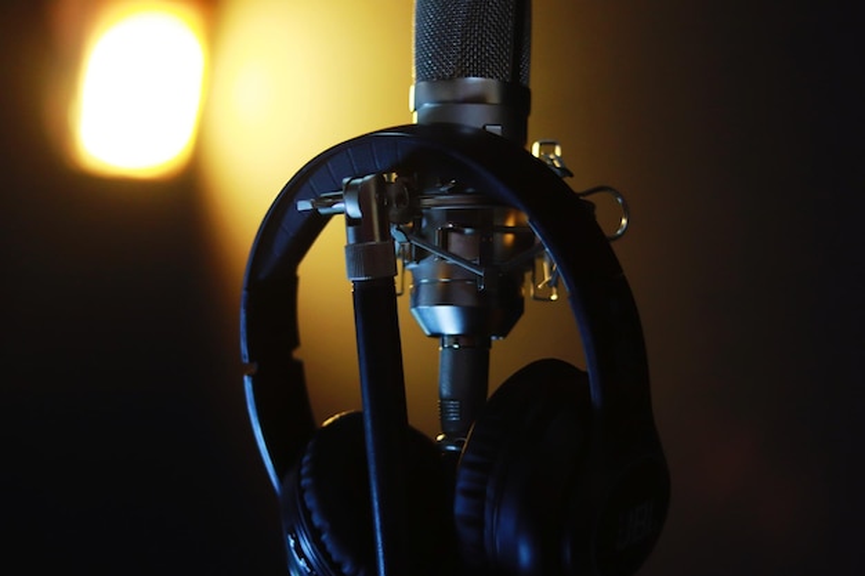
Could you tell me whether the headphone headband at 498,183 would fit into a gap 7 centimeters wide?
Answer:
no
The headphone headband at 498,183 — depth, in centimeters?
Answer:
59.6 centimeters.
